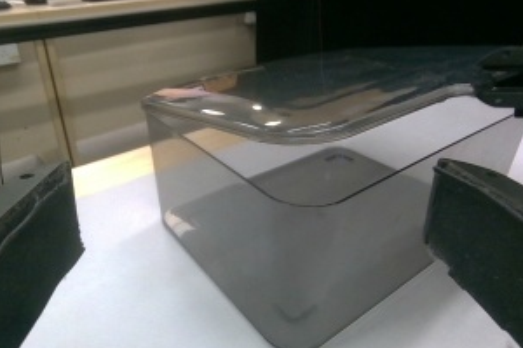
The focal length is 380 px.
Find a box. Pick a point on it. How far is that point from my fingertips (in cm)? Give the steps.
Where the fingertips would meet: pixel (245, 176), depth ~ 11.4 cm
Box: pixel (311, 159), depth ~ 39.3 cm
Forward = object depth - fingertip depth = 39.3 - 11.4 = 27.9 cm
Right of the fingertips ~ 9.2 cm
Down from the fingertips ~ 0.0 cm
Total distance = sqrt(forward**2 + right**2 + down**2) = sqrt(27.9**2 + 9.2**2 + 0.0**2) = 29.4 cm
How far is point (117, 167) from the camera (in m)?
0.434
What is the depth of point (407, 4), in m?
1.236
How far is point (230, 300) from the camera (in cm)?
23.3
